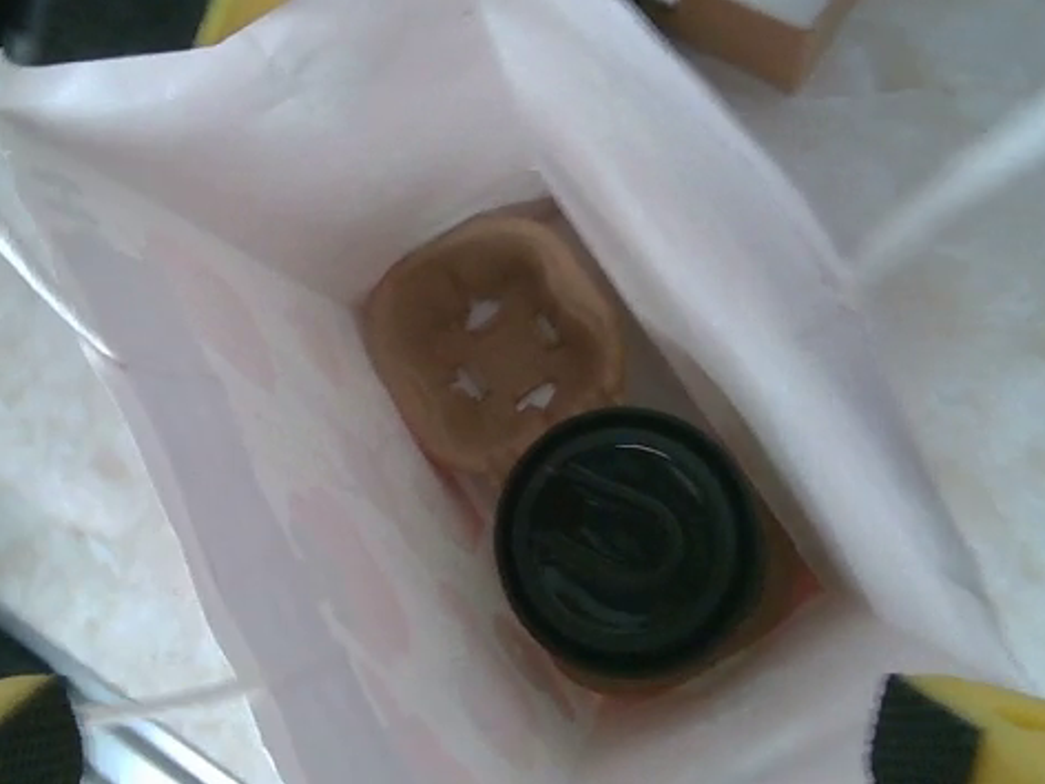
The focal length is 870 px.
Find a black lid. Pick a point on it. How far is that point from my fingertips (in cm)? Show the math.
Where the fingertips would meet: at (480, 719), depth ≈ 9.3 cm
Black lid: at (629, 525), depth ≈ 28.1 cm
Forward = object depth - fingertip depth = 28.1 - 9.3 = 18.8 cm
Right of the fingertips ≈ 5.0 cm
Down from the fingertips ≈ 0.8 cm
Total distance = √(forward² + right² + down²) = √(18.8² + 5.0² + 0.8²) = 19.5 cm
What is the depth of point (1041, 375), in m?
0.372
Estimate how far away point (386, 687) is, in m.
0.217
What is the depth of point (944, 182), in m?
0.391
